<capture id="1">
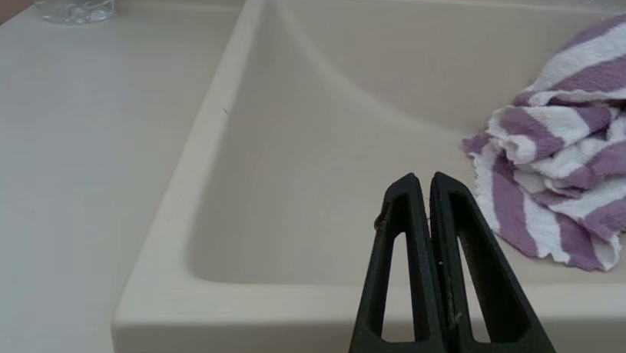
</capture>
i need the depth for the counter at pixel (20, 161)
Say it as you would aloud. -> thirty-two centimetres
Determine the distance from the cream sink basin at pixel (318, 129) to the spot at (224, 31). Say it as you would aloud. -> sixteen centimetres
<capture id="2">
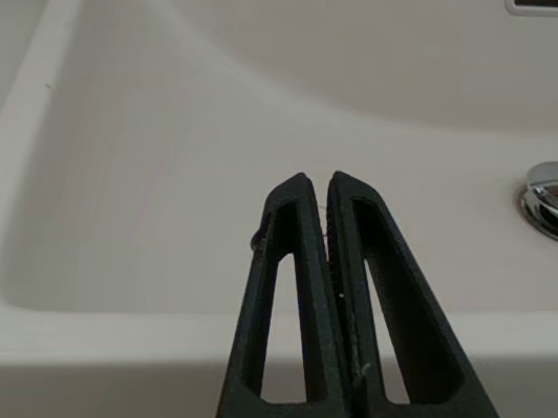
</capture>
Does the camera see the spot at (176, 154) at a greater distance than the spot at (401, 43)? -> no
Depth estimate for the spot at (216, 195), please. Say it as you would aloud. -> thirty-five centimetres
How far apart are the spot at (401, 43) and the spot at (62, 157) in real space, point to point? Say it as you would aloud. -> twenty-nine centimetres
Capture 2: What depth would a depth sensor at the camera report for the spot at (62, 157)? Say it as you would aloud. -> twenty-two centimetres
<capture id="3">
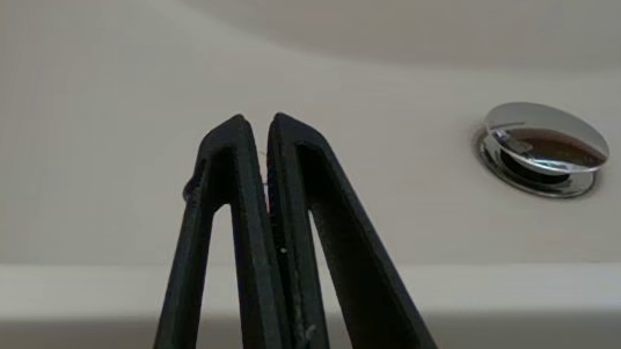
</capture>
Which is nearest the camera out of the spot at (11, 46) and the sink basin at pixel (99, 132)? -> the spot at (11, 46)
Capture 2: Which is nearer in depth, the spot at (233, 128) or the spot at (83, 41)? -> the spot at (83, 41)
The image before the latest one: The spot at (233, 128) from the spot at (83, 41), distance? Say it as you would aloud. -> fifteen centimetres
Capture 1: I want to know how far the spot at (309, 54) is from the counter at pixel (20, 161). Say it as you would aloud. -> twenty-two centimetres
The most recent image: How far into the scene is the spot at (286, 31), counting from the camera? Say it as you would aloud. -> forty-six centimetres
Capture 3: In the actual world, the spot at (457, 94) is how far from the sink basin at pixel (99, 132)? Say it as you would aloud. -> twenty-four centimetres
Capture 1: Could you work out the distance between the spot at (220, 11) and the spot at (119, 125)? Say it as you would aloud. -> twenty-one centimetres
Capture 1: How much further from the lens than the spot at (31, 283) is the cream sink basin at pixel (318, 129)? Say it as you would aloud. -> fourteen centimetres
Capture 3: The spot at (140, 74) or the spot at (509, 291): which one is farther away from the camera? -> the spot at (140, 74)
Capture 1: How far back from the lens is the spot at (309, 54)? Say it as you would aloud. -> forty-two centimetres
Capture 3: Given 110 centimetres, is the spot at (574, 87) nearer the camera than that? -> yes
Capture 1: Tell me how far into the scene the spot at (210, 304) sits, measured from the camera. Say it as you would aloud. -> fourteen centimetres
